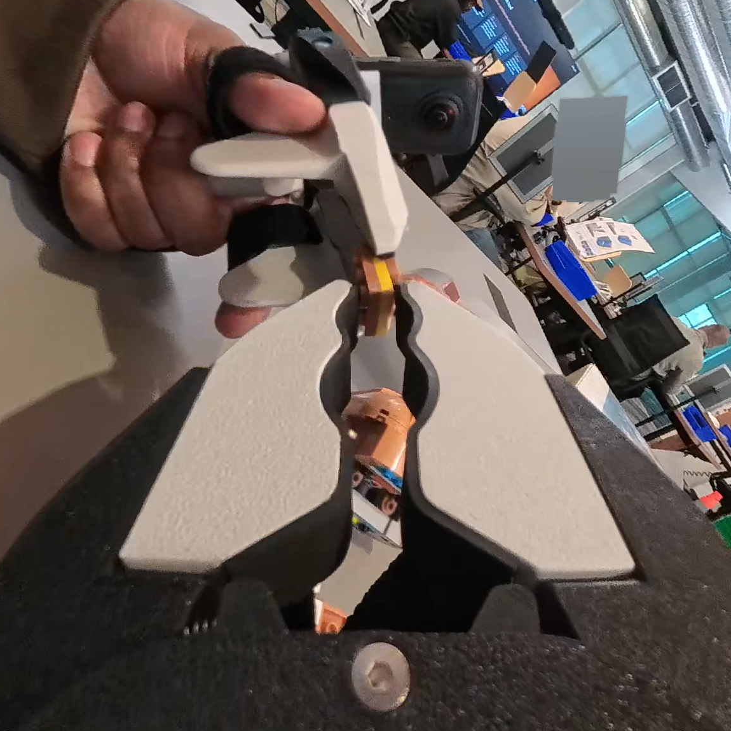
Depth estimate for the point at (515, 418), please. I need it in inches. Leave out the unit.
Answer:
3.4
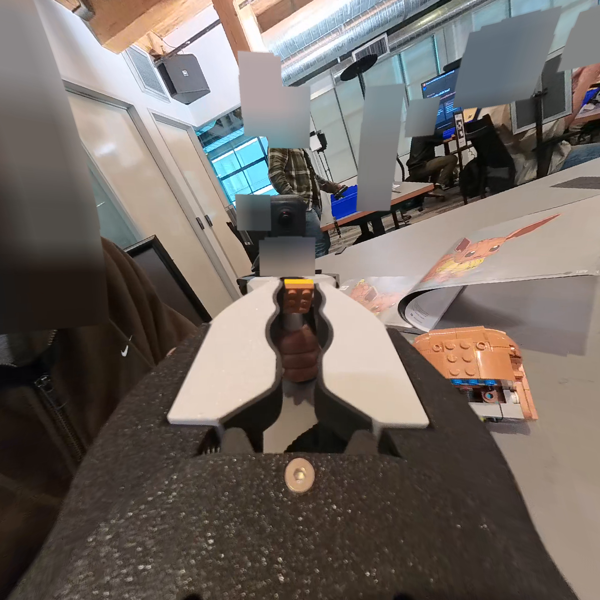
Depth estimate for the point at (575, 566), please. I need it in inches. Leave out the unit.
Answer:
4.3
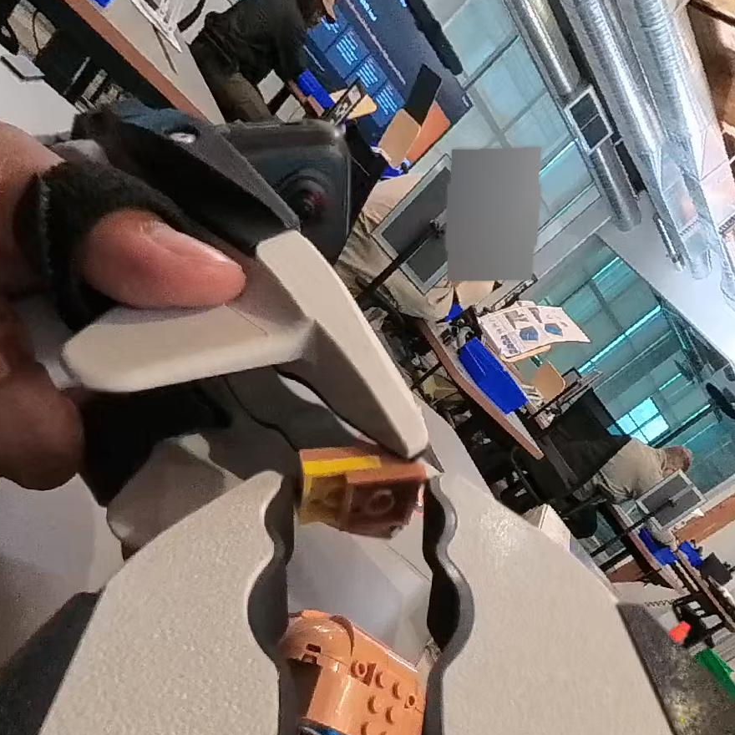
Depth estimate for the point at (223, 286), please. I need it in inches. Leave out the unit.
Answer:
5.7
